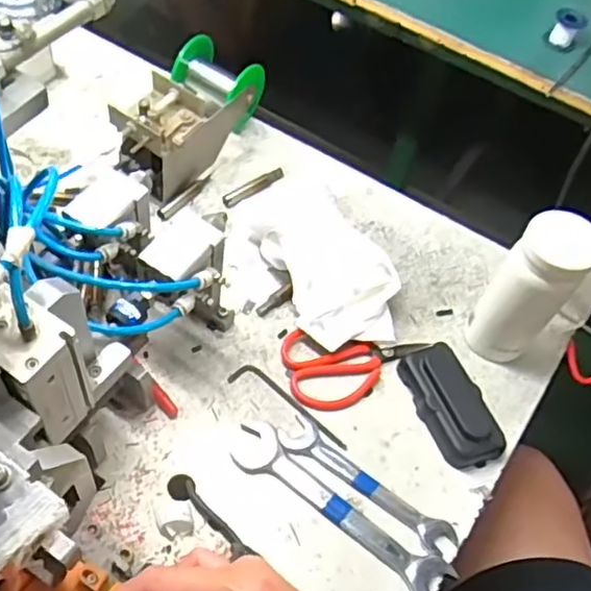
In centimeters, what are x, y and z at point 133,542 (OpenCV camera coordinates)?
(-12.0, 18.5, 46.5)

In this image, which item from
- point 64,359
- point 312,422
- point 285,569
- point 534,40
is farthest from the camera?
point 534,40

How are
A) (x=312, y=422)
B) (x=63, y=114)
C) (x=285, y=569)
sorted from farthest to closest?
1. (x=63, y=114)
2. (x=312, y=422)
3. (x=285, y=569)

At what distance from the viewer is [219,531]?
483 millimetres

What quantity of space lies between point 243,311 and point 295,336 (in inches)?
2.19

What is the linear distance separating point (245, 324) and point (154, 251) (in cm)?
12.8

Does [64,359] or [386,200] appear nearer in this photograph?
[64,359]

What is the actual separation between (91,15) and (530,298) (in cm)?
45.1

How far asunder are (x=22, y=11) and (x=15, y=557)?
735 mm

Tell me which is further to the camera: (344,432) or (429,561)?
(344,432)

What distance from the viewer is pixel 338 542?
0.491m

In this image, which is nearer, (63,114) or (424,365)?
(424,365)

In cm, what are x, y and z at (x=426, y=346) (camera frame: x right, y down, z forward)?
(11.4, 4.7, 59.8)

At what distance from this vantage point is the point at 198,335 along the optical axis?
581 mm

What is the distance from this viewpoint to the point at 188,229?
0.515 m

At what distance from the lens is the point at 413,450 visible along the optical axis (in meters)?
0.546

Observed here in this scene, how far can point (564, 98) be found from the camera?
0.612 meters

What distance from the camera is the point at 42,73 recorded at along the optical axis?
2.388ft

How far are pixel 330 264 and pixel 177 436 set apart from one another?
200mm

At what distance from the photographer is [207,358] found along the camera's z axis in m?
0.571

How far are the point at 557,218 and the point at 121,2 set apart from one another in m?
1.459

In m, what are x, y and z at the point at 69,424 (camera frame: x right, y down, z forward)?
(-0.145, 0.083, 0.402)

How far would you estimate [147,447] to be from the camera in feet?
1.681
